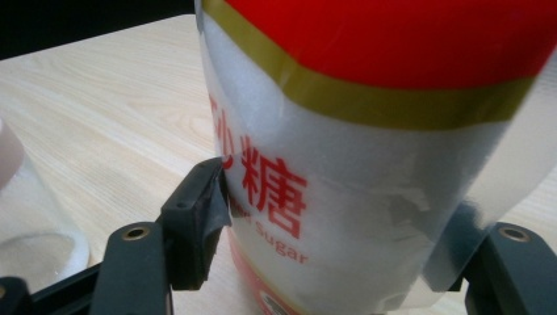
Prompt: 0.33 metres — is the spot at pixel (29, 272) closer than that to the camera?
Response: Yes.

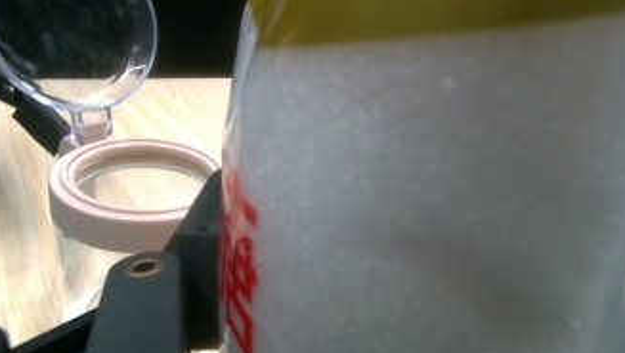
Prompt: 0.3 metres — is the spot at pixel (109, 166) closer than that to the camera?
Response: Yes.

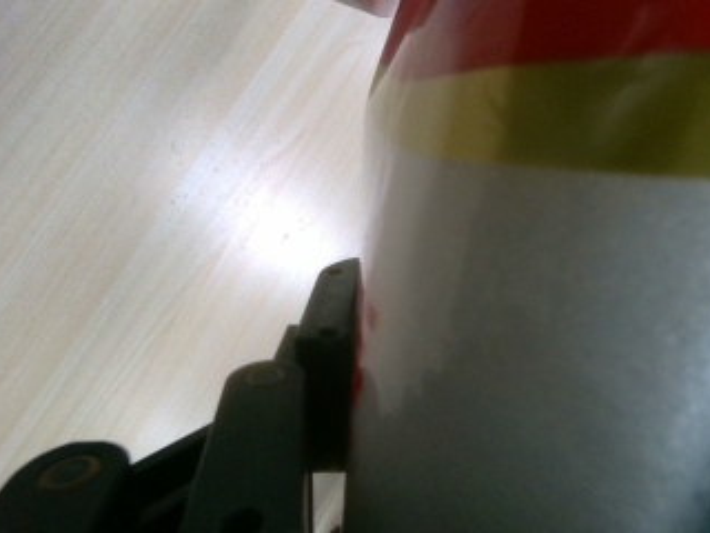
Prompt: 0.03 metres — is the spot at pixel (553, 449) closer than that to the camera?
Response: No.

